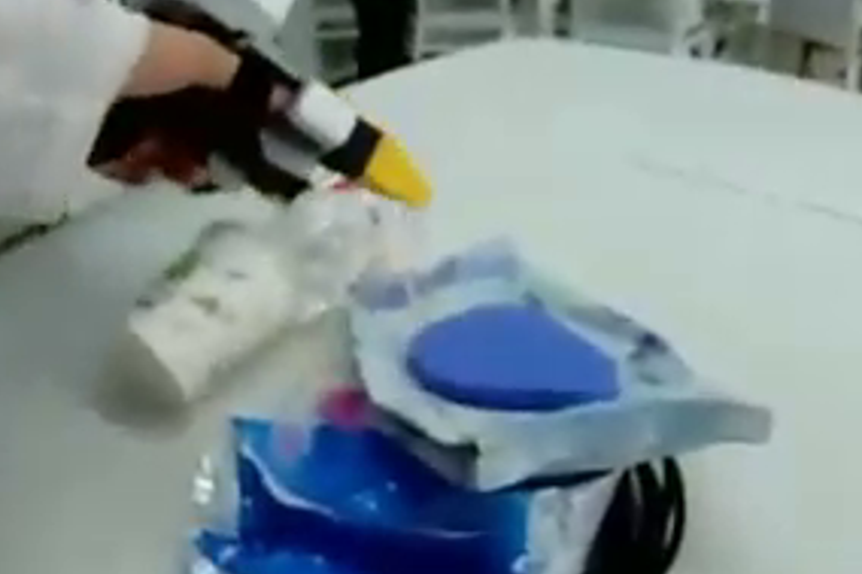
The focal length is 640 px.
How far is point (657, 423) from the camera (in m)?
0.187
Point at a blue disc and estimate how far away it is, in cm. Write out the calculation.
Pixel: (511, 359)
Endpoints: (408, 358), (611, 358)
Size in pixels = 611 - 408 = 203 px
Real size ≈ 8.3 cm
Distance = focal length · real size / size in pixels = 640 · 8.3 / 203 = 26.2 cm
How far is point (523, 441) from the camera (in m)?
0.170
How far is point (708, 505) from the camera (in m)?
0.236
